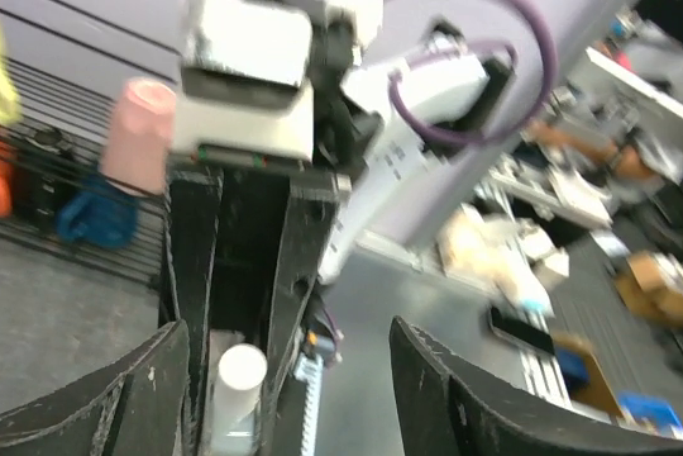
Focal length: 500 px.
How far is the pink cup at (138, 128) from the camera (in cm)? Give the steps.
Physical size: about 12.4 cm
Edge pixels: (130, 192), (145, 79)
Size in the image = sqrt((145 - 130)^2 + (192 - 79)^2) = 114 px
Distance from the camera = focal length * physical size / size in the image = 500 * 12.4 / 114 = 54.4 cm
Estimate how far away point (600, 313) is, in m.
2.69
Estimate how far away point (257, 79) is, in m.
0.16
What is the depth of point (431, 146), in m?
0.51
